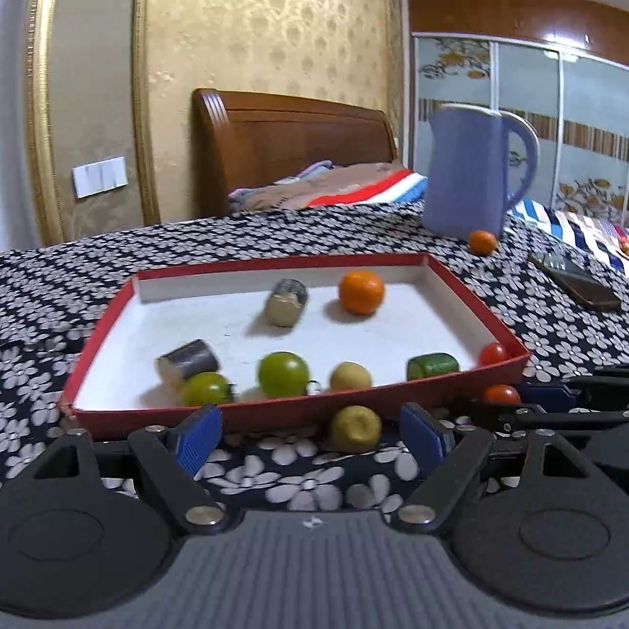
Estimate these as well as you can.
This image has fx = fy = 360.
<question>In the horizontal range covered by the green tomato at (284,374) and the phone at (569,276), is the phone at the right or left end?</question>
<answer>Right.</answer>
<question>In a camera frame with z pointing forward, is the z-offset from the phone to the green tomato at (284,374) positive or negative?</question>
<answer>Negative.</answer>
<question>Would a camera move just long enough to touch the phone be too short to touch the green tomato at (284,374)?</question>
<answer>No.</answer>
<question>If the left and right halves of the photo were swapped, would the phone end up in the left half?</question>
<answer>Yes.</answer>
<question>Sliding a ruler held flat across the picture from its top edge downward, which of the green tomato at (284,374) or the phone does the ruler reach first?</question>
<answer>The phone.</answer>
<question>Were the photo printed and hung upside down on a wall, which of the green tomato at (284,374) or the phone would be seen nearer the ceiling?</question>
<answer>The green tomato.</answer>
